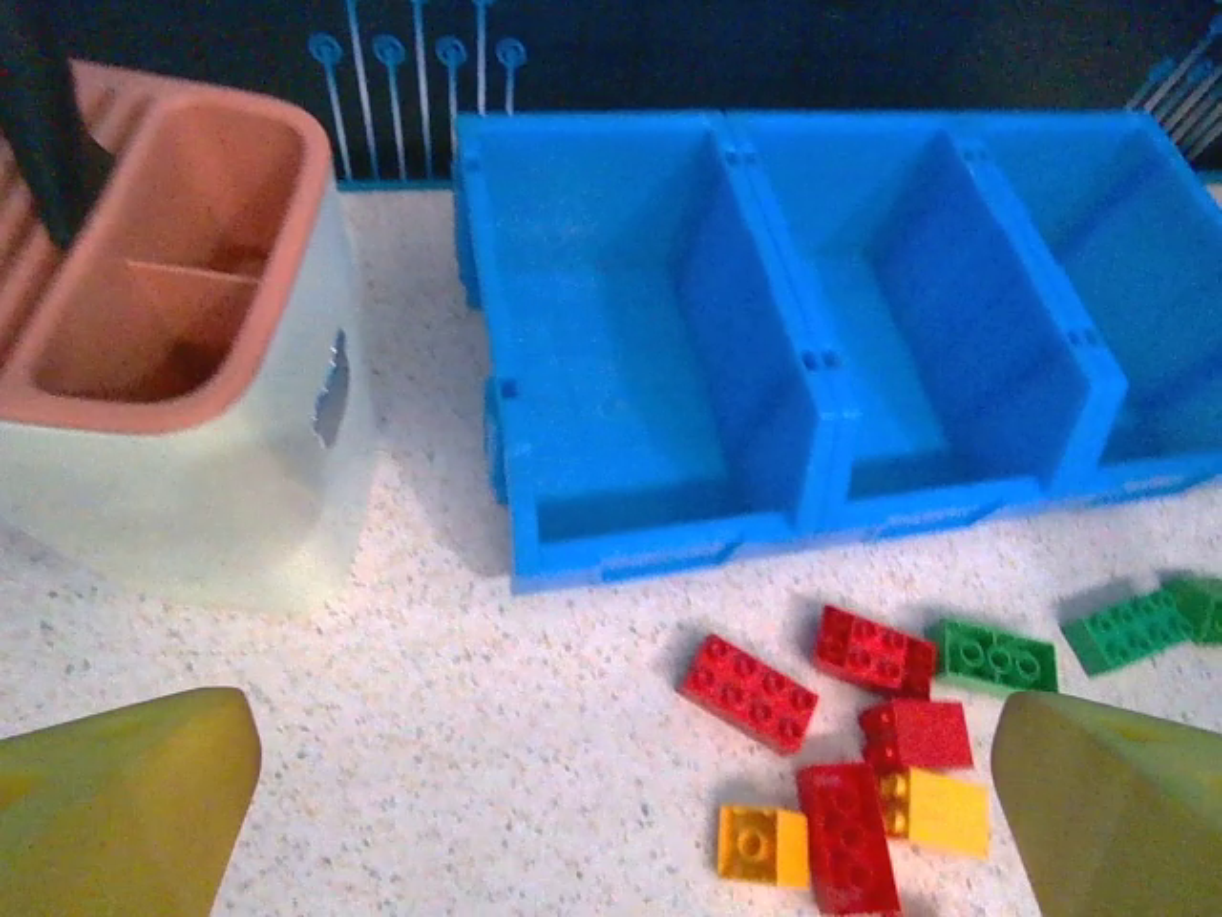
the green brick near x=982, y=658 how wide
Close to 3.4 centimetres.
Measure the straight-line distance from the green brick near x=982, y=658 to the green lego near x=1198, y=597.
~15.2 centimetres
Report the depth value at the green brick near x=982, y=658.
It's roughly 39.0 centimetres from the lens.
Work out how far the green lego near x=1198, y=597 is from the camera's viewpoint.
Depth: 42.7 centimetres.
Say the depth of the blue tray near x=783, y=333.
The camera is 35.8 centimetres from the blue tray near x=783, y=333.
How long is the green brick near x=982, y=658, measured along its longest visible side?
Best guess, 6.7 centimetres.
